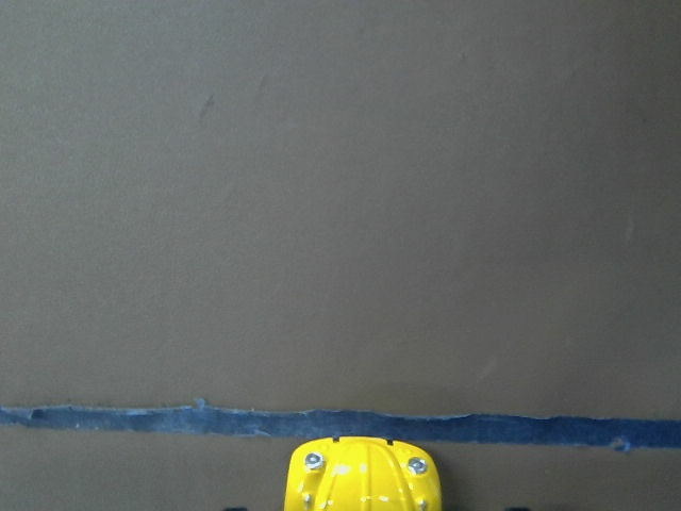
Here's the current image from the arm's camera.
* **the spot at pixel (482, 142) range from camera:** 172 mm
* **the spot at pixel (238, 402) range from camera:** 163 mm
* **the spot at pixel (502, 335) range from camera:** 168 mm
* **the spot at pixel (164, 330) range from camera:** 164 mm
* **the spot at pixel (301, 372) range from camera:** 164 mm
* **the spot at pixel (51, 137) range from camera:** 167 mm
